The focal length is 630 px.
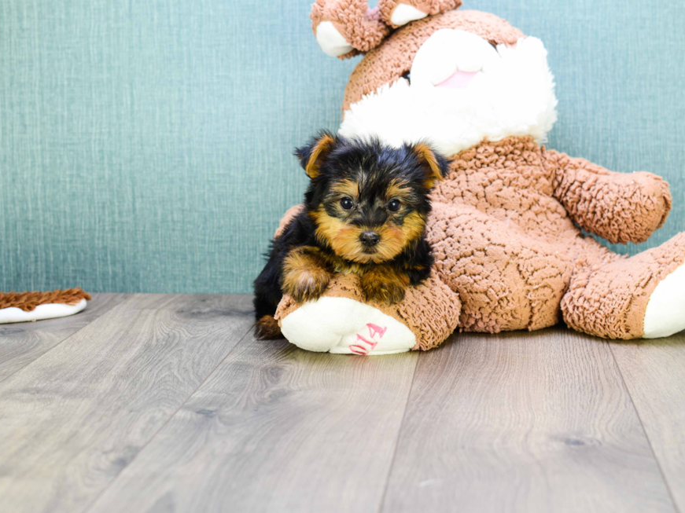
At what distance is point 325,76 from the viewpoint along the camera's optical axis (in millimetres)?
2861

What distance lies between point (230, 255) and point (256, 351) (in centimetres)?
96

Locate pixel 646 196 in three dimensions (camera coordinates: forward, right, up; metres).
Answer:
(2.28, 1.11, 0.22)

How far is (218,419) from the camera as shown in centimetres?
154

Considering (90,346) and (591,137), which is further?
(591,137)

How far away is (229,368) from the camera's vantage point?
1.95 meters

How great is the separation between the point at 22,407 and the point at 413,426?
101 centimetres

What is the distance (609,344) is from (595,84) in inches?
49.3

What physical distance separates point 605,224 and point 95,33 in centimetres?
238

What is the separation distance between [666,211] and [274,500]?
6.22 feet

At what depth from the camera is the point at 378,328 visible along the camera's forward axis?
6.52 feet

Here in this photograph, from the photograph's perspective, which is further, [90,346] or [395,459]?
[90,346]

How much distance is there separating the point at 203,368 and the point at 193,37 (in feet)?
5.40

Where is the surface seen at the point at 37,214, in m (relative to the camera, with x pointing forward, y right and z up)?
(3.04, -1.46, 0.20)

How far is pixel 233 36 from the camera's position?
2.86 meters

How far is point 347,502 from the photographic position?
46.1 inches

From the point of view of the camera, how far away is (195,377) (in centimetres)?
187

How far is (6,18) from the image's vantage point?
9.64 ft

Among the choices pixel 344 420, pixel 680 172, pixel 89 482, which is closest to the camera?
pixel 89 482

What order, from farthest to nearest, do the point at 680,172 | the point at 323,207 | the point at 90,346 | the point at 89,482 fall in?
the point at 680,172 → the point at 90,346 → the point at 323,207 → the point at 89,482

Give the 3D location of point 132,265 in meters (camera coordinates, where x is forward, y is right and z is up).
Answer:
(3.05, -1.01, -0.05)

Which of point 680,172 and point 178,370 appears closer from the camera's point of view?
point 178,370

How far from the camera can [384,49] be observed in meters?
2.43
